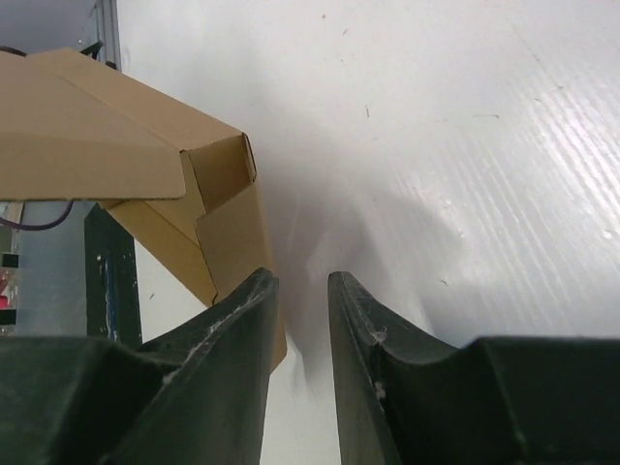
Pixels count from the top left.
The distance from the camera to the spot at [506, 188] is 16.7 cm.
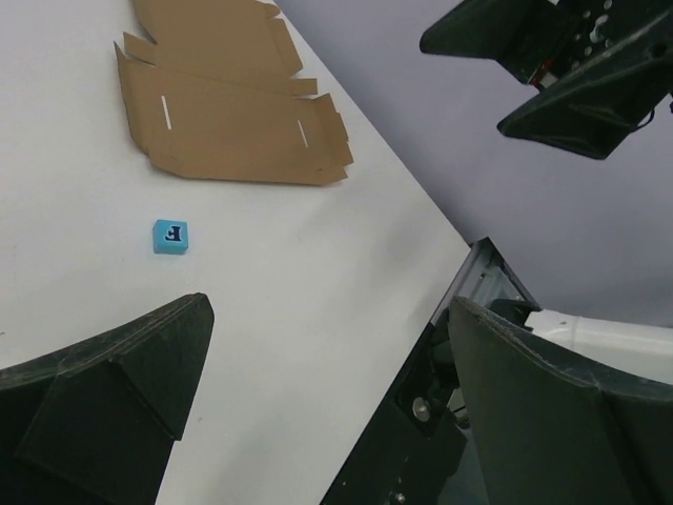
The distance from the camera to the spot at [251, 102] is 56.5 cm.
